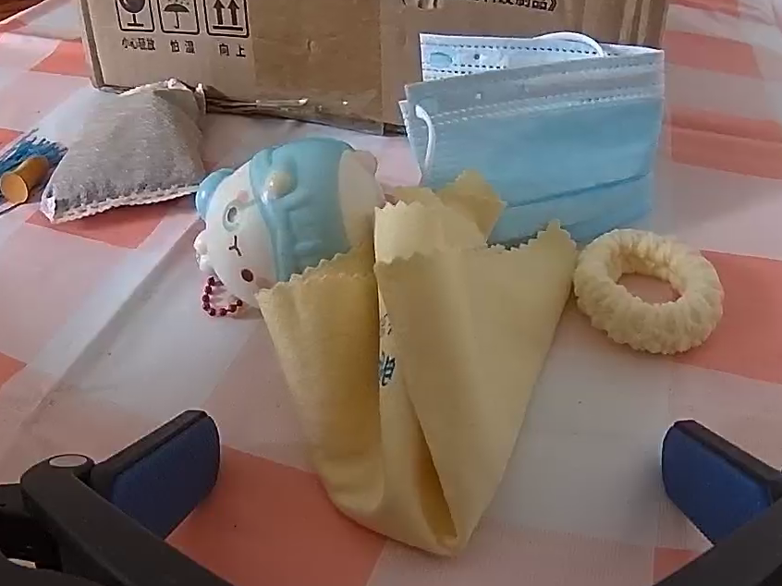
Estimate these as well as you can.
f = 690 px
Does a 0.03 m opening suffice to grasp the cream pinked cloth across its width?
1: No 2: Yes
Answer: 1
Can you tell me whether the cream pinked cloth or the grey pouch is closer to the camera?
1: the grey pouch 2: the cream pinked cloth
Answer: 2
